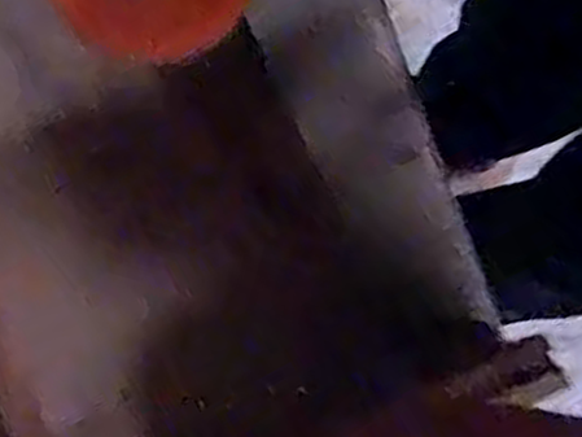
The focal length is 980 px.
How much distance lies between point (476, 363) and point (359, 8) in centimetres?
19.9

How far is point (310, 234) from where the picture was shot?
541mm

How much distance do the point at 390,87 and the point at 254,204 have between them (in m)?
0.10

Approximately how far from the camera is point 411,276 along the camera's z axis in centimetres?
53.2

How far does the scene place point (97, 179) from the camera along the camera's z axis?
537 mm

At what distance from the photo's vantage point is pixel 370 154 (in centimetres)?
55.0

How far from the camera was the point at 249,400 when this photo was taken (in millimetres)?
506

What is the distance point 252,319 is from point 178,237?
60 mm

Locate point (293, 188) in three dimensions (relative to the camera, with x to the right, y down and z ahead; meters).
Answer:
(0.001, -0.016, 0.545)

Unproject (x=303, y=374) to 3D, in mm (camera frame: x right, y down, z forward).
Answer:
(6, 80, 514)

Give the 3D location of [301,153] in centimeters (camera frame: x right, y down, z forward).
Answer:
(0.5, -3.6, 54.8)

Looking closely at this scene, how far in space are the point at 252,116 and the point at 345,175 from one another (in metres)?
0.06

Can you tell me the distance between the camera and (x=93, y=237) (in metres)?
0.53

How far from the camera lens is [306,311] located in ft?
1.73

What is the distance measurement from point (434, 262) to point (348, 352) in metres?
0.07

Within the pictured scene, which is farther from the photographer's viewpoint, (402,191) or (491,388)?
(402,191)

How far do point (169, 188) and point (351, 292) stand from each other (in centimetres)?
11.3

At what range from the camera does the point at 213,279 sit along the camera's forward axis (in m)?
0.53

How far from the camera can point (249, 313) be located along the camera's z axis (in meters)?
0.53
